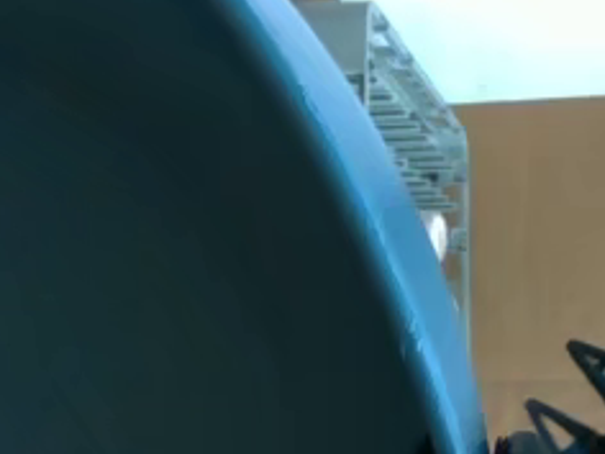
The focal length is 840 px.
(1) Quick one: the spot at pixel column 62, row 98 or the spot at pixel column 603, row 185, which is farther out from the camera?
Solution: The spot at pixel column 603, row 185
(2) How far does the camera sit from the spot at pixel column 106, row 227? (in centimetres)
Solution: 12.8 centimeters
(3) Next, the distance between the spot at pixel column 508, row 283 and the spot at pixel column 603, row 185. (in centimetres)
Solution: 20.5 centimeters
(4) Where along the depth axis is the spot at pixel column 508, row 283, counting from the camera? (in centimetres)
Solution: 118.7 centimeters
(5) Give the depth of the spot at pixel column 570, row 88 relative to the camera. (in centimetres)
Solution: 121.7 centimeters
